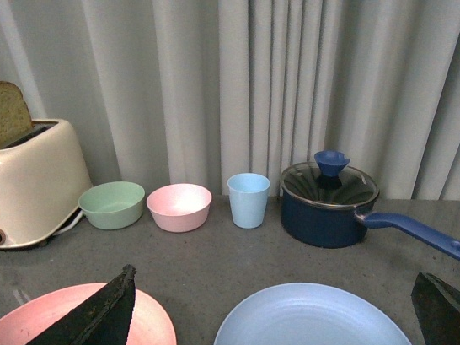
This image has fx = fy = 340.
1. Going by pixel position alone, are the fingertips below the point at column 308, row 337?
No.
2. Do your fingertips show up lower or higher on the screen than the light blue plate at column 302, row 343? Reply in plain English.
In the picture, the fingertips appear higher than the light blue plate at column 302, row 343.
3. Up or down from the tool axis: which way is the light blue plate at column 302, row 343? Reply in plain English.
It's down in the gripper's frame.
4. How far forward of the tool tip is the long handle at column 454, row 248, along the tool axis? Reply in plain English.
About 10.5in, forward only.
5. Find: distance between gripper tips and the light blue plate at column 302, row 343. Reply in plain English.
About 13.2in straight-line.
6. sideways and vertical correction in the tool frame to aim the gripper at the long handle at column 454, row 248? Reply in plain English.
Move 10.2in to the right and 7.4in down.
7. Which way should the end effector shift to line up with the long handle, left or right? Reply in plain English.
Right for the long handle.
